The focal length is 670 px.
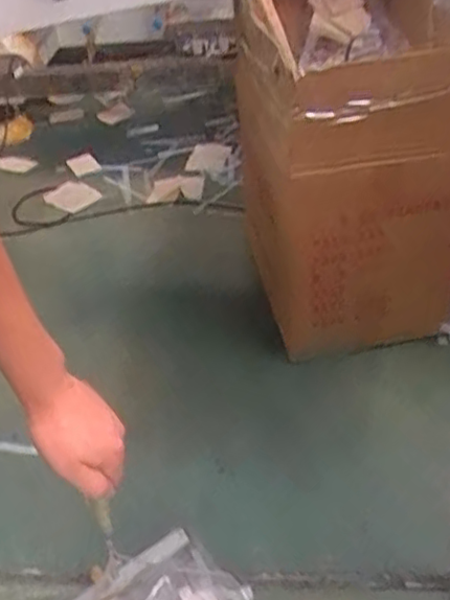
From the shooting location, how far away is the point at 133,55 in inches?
85.95

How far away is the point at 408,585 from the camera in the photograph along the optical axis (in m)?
1.009

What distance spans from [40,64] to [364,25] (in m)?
1.369

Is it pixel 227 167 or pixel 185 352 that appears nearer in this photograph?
pixel 185 352

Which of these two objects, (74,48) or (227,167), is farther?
(74,48)

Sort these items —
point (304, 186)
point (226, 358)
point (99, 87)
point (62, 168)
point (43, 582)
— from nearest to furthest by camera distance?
1. point (43, 582)
2. point (304, 186)
3. point (226, 358)
4. point (62, 168)
5. point (99, 87)

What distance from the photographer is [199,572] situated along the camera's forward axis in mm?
999

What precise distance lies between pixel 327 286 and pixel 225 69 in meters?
1.107

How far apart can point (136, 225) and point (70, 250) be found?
0.199 m

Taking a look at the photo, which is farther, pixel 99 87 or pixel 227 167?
pixel 99 87

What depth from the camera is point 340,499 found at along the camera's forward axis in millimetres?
1225

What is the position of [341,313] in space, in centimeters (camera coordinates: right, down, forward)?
(21.9, 2.5, 126.3)

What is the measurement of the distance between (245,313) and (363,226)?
41.0 centimetres

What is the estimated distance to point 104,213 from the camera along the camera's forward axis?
5.848 feet

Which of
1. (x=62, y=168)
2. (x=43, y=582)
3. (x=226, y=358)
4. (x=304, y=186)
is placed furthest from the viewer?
(x=62, y=168)

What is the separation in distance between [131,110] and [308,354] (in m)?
1.182

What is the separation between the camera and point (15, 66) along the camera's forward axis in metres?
2.152

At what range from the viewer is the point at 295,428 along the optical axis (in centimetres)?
132.8

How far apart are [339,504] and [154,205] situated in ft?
3.076

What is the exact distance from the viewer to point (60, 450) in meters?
0.540

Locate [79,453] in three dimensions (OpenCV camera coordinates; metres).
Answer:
(-0.120, 0.126, 0.544)

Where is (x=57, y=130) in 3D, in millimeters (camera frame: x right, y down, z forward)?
(-524, -528, 2133)

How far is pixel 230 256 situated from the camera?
1612 millimetres
